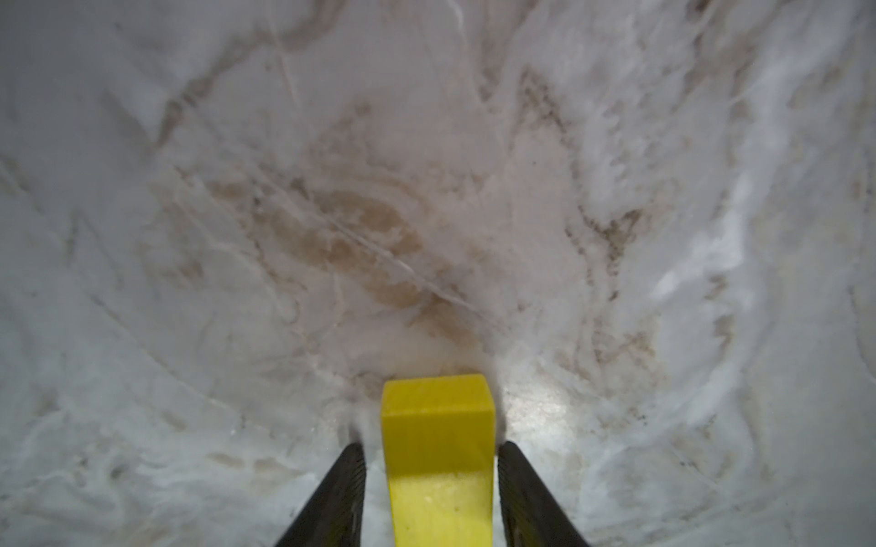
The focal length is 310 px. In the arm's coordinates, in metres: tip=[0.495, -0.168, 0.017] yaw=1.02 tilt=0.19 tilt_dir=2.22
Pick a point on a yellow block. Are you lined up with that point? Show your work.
Yellow block: at (436, 411)
Spot straight below the gripper: (432, 457)
Error right in the picture: about 0.000 m
Error up in the picture: about 0.026 m
Picture right, in the arm's axes = (cos(yaw), sin(yaw)) = (cos(1.02), sin(1.02)) = (0.523, 0.852)
Picture up, in the arm's axes = (-sin(yaw), cos(yaw)) = (-0.852, 0.523)
Move = error right * picture right + error up * picture up = 0.000 * (0.523, 0.852) + 0.026 * (-0.852, 0.523) = (-0.022, 0.014) m
Target = tip + move = (0.495, -0.168) + (-0.022, 0.014) = (0.473, -0.154) m
Distance to move = sqrt((-0.022)^2 + 0.014^2) = 0.026 m
Lined up (within 0.02 m)? 0.026 >= 0.02, so no
